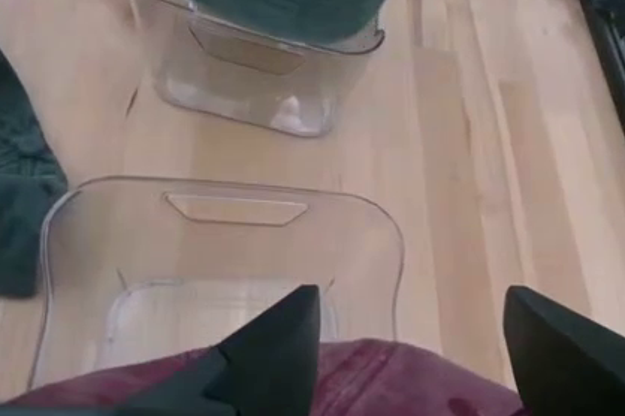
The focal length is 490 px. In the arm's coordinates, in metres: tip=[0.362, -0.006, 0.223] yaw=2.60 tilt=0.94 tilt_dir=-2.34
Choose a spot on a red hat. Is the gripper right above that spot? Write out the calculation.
Red hat: pixel (380, 412)
Spot straight below the gripper: (355, 369)
Offset right in the picture ≈ 0.006 m
Offset up in the picture ≈ -0.013 m
Picture right, in the arm's axes = (cos(yaw), sin(yaw)) = (cos(2.60), sin(2.60)) = (-0.857, 0.516)
Picture up, in the arm's axes = (-sin(yaw), cos(yaw)) = (-0.516, -0.857)
Move = offset right × picture right + offset up × picture up = 0.006 × (-0.857, 0.516) + (-0.013) × (-0.516, -0.857) = (0.002, 0.014) m
Goal = tip + move = (0.362, -0.006) + (0.002, 0.014) = (0.364, 0.008) m
Distance to move = √(0.002² + 0.014²) = 0.014 m
Lined up (within 0.02 m)? 0.014 < 0.02, so yes
